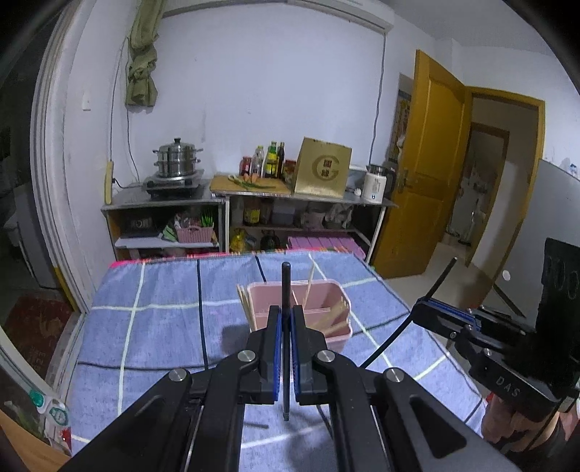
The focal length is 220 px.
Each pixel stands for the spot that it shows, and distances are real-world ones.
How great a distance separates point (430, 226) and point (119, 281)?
7.077ft

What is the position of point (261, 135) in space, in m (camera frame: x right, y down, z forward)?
(-0.180, -0.829, 1.401)

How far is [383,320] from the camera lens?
479 millimetres

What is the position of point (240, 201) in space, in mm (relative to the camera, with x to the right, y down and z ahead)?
(-320, -358, 1477)

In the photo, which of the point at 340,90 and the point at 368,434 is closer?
the point at 368,434

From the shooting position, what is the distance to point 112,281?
0.446m

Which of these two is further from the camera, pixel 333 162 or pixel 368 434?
pixel 333 162

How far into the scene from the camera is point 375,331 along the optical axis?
17.64 inches

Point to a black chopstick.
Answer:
[285, 290]

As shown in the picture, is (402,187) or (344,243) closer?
(402,187)

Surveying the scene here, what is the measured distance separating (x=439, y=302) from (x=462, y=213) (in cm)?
404.1

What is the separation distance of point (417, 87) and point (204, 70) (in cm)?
145.8

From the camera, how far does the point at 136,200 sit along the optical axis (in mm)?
1008

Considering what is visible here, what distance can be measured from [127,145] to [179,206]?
0.632 metres

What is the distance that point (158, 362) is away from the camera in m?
0.313

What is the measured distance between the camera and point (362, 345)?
0.414 m

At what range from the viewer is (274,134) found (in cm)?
141.5

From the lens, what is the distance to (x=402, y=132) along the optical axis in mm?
1301
